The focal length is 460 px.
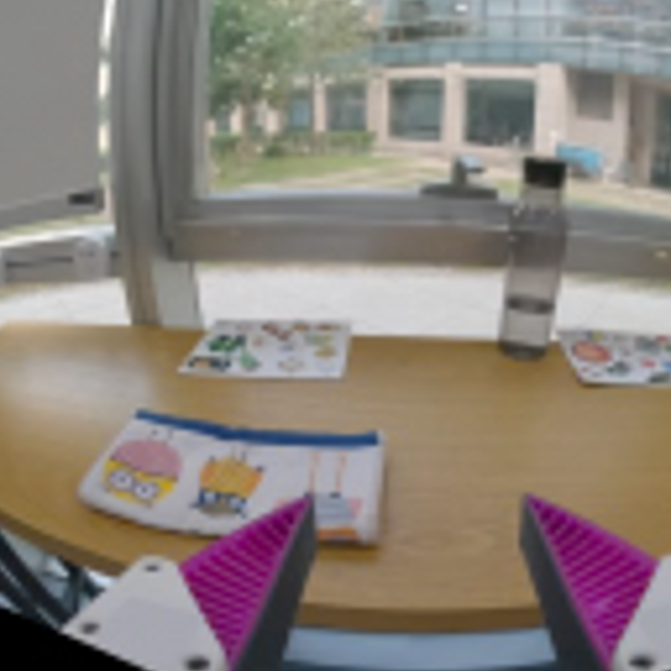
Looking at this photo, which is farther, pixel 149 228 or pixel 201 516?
pixel 149 228

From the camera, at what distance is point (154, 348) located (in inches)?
24.43

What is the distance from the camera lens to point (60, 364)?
58.9 cm

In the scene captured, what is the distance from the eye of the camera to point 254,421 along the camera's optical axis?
46.9cm

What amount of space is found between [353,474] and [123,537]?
0.691 ft

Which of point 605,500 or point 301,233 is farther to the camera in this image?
point 301,233

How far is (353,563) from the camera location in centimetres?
31.1

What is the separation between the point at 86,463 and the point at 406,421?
0.34 m

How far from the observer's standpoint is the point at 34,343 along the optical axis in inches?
25.59

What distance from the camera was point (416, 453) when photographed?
0.42 m

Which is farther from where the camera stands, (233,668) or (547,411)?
(547,411)

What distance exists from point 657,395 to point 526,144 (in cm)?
42.1

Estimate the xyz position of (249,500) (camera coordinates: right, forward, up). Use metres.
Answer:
(-0.074, 0.356, -0.134)

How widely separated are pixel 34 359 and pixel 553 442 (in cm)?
72.3

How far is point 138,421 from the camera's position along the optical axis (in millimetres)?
449

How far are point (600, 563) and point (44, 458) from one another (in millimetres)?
505

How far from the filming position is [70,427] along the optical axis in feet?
1.51

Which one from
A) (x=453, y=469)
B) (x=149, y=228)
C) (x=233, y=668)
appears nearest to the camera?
(x=233, y=668)

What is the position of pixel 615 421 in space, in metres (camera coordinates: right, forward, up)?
(0.297, 0.421, -0.096)

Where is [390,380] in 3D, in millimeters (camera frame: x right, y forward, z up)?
(63, 532, -52)

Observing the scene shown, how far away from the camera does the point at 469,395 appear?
0.49m

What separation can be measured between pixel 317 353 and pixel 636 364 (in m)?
0.43

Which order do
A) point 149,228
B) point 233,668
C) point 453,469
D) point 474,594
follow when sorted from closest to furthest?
point 233,668, point 474,594, point 453,469, point 149,228
